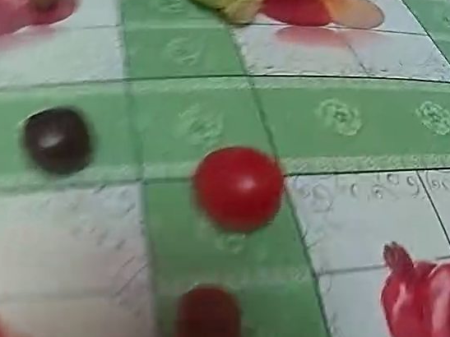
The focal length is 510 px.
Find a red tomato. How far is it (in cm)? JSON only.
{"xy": [239, 188], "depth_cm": 17.1}
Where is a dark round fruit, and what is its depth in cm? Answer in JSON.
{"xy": [57, 140], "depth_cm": 18.5}
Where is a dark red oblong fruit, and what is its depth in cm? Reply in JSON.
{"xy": [208, 329], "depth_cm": 15.0}
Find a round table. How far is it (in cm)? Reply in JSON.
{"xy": [422, 117], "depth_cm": 23.1}
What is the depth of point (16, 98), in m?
0.221
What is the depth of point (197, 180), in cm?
18.1
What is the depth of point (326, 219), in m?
0.194
